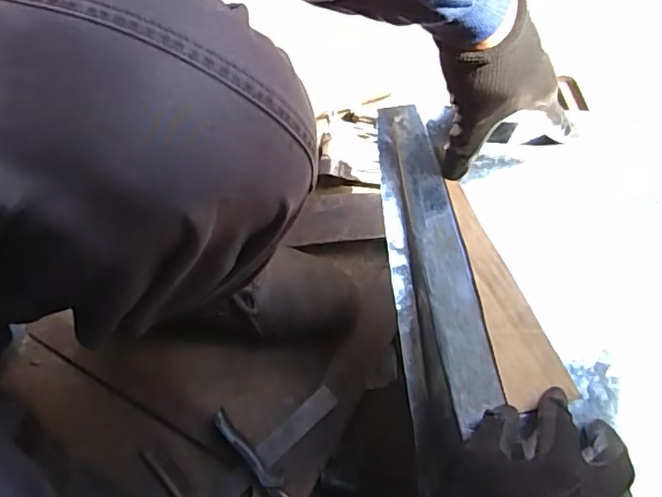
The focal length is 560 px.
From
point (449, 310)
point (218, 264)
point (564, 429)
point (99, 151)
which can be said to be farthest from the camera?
point (449, 310)

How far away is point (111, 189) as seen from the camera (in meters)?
0.211

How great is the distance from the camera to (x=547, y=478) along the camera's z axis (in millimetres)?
318

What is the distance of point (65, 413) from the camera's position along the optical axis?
26.65 inches

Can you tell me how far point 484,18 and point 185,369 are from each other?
51.5 cm

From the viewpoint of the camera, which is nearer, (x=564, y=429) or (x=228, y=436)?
(x=564, y=429)

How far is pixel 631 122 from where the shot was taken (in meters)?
0.759

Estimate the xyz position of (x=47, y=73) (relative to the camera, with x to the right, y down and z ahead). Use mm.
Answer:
(-107, -66, 211)

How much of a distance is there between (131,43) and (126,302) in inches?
4.93

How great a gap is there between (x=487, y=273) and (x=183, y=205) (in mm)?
295

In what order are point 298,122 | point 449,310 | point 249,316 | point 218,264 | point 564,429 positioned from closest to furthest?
point 298,122, point 218,264, point 564,429, point 449,310, point 249,316

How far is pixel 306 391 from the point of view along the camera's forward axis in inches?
27.12

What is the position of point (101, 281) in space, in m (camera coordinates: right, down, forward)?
(-0.106, 0.015, 0.257)

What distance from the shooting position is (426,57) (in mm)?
728

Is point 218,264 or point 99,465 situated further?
point 99,465

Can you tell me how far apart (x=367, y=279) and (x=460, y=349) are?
0.291 meters

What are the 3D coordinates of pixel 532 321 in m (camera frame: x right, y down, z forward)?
(0.157, 0.057, 0.435)

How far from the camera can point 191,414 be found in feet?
2.165

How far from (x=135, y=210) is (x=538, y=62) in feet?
1.023

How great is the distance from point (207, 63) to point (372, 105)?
0.564 meters

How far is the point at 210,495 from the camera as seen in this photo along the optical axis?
0.632m

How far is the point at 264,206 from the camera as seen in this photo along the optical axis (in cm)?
24.6

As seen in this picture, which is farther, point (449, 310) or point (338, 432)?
point (338, 432)
